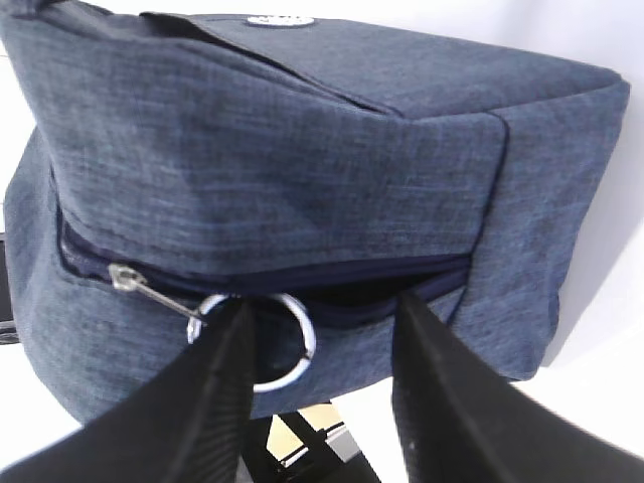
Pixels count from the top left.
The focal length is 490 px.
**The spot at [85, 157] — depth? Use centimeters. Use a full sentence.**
The camera is separated from the spot at [85, 157] by 11.0 centimeters.

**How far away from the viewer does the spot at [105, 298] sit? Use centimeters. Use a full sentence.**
Looking through the camera, the spot at [105, 298] is about 12.2 centimeters away.

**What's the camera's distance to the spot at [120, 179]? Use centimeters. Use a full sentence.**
The camera sees the spot at [120, 179] at a depth of 10.8 centimeters.

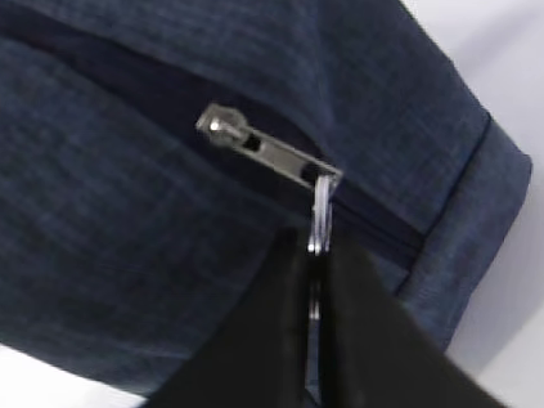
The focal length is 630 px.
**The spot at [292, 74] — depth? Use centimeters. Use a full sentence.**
The camera is separated from the spot at [292, 74] by 11.6 centimeters.

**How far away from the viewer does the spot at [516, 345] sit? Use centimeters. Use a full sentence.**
Looking through the camera, the spot at [516, 345] is about 23.0 centimeters away.

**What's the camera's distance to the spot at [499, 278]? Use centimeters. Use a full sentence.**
The camera sees the spot at [499, 278] at a depth of 24.1 centimeters.

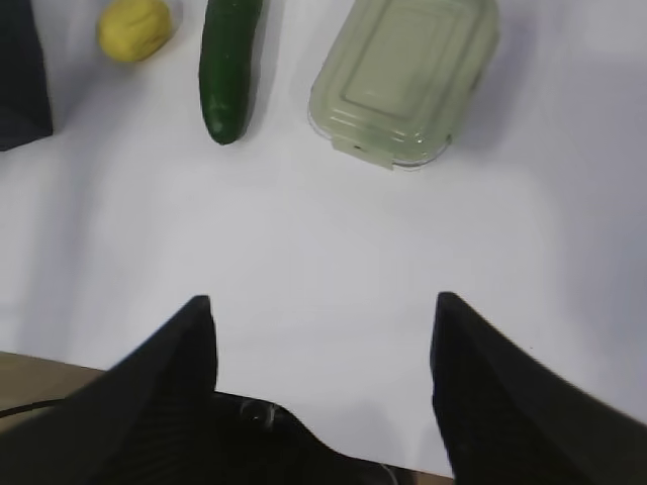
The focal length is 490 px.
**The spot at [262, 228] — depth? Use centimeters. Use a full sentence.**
The camera is separated from the spot at [262, 228] by 39.0 centimeters.

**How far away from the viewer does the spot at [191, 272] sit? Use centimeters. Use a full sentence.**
Looking through the camera, the spot at [191, 272] is about 39.0 centimeters away.

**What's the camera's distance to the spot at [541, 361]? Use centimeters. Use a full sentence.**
The camera sees the spot at [541, 361] at a depth of 33.5 centimeters.

